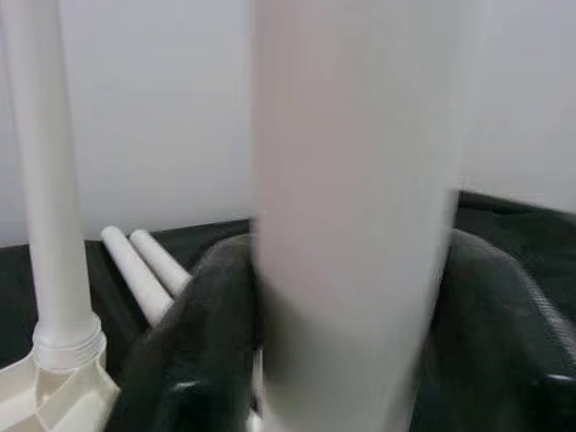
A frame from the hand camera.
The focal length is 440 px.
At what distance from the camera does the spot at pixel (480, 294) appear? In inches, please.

2.6 in

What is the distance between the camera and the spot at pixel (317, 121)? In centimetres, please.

6.4 cm

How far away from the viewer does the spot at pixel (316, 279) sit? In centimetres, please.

7.0 cm

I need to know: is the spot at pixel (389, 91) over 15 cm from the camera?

no

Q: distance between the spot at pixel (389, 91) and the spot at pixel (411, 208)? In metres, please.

0.017 m

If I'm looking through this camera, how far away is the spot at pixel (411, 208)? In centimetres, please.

6.5 cm

